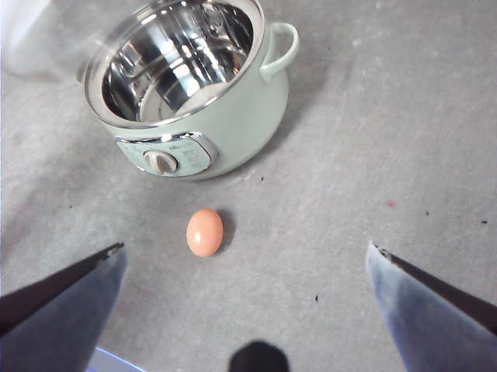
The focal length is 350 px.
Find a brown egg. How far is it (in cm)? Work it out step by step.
Pixel: (204, 230)
Edge pixels: (205, 208), (205, 256)
Span in the image = 256 - 208 = 48 px
True span ≈ 5.6 cm
Depth = focal length × true span / span in the image = 350 × 5.6 / 48 = 40.8 cm
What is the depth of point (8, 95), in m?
0.73
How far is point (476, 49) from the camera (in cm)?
45.0
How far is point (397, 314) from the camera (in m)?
0.11
